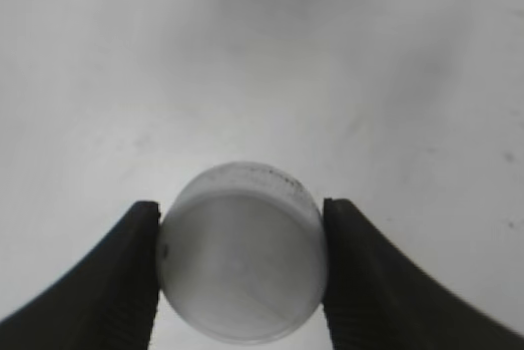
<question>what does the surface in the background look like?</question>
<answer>pale grey with faint dark smudges</answer>
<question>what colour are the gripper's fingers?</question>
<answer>they're black.</answer>
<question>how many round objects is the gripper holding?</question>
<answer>there's just one.</answer>
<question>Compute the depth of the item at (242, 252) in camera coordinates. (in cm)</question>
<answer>10.5cm</answer>
